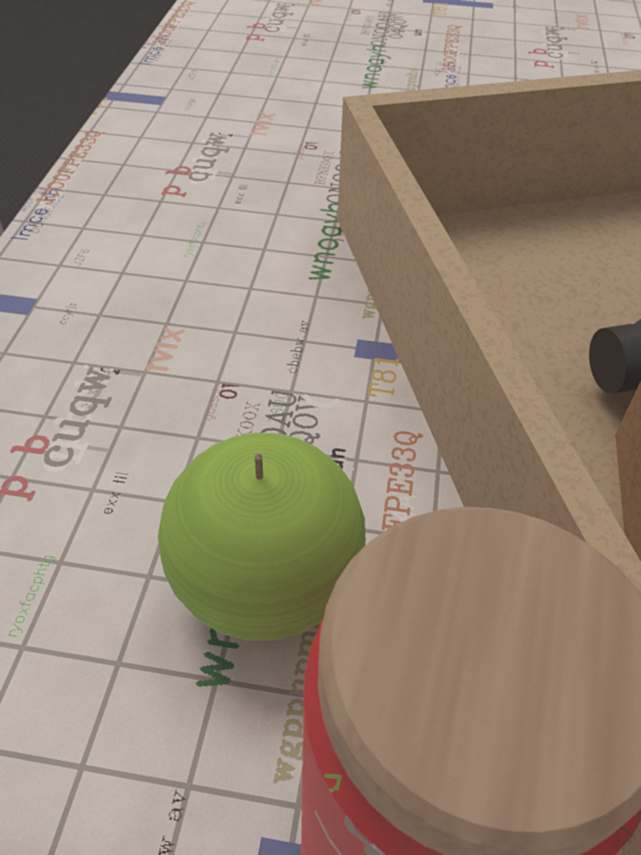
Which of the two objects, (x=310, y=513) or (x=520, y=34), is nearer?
(x=310, y=513)

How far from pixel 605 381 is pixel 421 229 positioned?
0.110 metres

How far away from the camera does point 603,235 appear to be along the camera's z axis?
0.454 meters

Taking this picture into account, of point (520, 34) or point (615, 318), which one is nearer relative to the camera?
point (615, 318)

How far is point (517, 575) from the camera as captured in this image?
5.42 inches

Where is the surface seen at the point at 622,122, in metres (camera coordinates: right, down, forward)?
(0.175, -0.177, 0.446)

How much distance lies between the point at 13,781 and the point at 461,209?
1.233 feet

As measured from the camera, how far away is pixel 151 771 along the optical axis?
252 millimetres

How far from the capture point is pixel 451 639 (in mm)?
129

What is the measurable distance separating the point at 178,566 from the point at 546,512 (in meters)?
0.120

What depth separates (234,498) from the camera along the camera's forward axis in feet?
0.802

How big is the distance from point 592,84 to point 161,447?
1.006 feet

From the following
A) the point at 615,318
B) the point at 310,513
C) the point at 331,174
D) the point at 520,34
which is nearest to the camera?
the point at 310,513

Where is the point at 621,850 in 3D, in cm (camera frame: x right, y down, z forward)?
(9.2, 13.0, 23.6)

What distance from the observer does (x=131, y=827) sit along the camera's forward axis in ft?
0.792

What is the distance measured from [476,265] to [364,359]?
9.9 cm

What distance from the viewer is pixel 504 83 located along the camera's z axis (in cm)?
42.2

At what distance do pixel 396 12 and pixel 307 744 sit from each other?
0.684m

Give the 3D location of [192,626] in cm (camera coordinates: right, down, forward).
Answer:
(-4.8, 7.4, 28.7)

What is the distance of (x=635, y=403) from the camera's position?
1.069 ft

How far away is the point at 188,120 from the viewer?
539mm

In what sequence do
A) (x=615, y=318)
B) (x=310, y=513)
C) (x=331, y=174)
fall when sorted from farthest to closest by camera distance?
(x=331, y=174), (x=615, y=318), (x=310, y=513)

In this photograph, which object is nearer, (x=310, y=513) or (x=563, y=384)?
(x=310, y=513)
